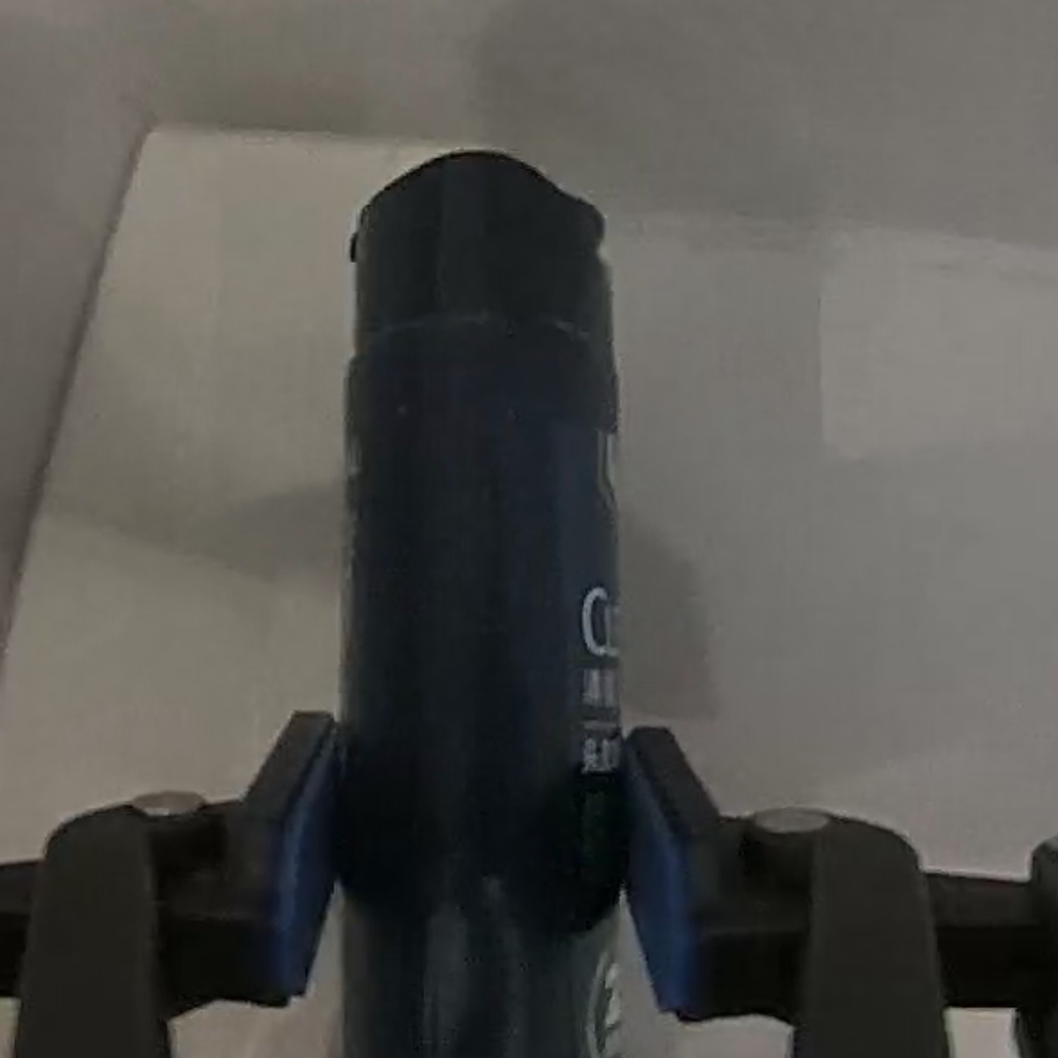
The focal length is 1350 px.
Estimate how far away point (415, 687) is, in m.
0.128
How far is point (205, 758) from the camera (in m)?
0.186
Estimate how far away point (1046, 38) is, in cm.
14.7
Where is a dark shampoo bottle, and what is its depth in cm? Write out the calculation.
Position in the image: (480, 521)
Endpoints: (342, 611), (618, 611)
Size in pixels = 618 - 342 = 276 px
True size ~ 2.8 cm
Depth = focal length * true size / size in pixels = 1350 * 2.8 / 276 = 13.7 cm
